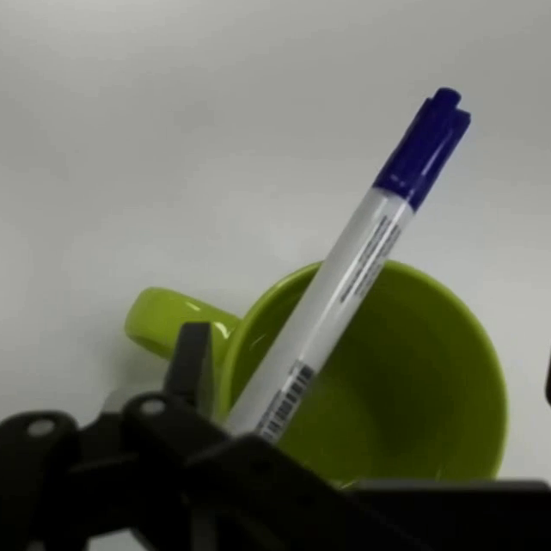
Q1. Let's figure out how wide the blue cap near <422, 149> is. Measure in m.
A1. 0.014

Q2. Please give distance of the blue cap near <422, 149> from the white pen near <318, 314>. Measure in m.
A2. 0.056

Q3. How far away does the white pen near <318, 314> sit from the point where this was shot (m)?
A3. 0.167

